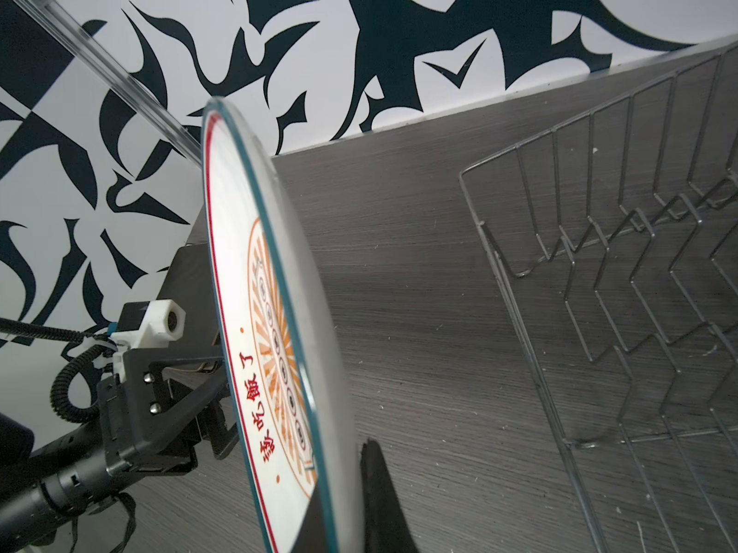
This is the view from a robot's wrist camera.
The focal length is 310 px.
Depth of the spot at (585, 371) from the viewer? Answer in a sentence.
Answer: The distance from the camera to the spot at (585, 371) comes out to 27.1 cm.
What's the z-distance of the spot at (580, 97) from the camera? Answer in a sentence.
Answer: The range from the camera to the spot at (580, 97) is 39.2 cm.
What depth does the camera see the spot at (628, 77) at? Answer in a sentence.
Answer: The estimated depth of the spot at (628, 77) from the camera is 37.7 cm.
